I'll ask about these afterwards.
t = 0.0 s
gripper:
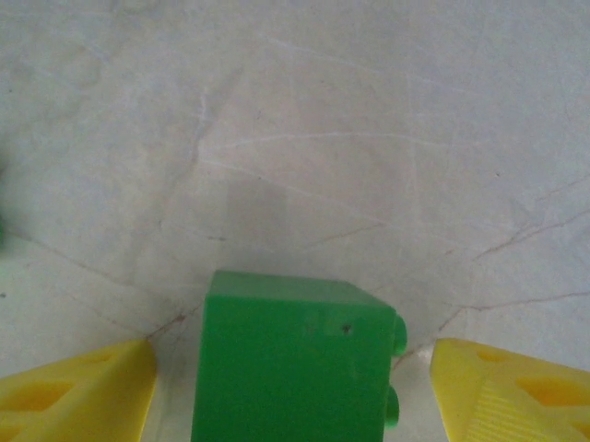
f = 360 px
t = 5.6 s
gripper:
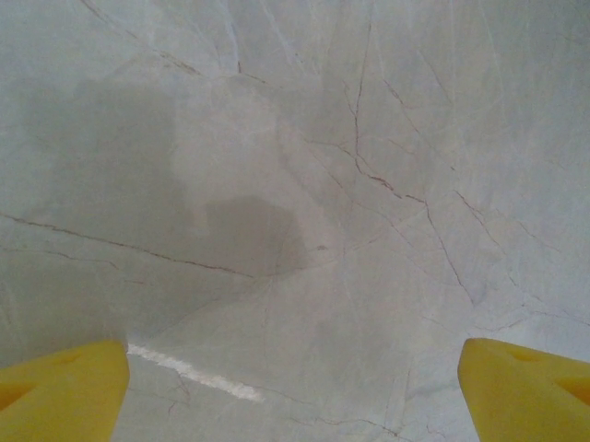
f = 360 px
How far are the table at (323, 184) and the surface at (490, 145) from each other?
0.078 m.

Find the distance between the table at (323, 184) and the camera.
0.115 m.

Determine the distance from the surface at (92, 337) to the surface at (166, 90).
0.067 m.

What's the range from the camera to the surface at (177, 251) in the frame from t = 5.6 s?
0.100 m.

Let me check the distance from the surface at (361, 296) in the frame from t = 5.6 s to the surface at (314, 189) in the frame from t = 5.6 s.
0.046 m.

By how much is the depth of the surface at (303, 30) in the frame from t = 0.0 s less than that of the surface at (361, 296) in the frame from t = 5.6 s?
0.031 m.

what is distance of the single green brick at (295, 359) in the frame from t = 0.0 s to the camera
0.069 m.

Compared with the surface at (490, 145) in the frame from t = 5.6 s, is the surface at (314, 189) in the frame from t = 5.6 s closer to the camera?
Yes.

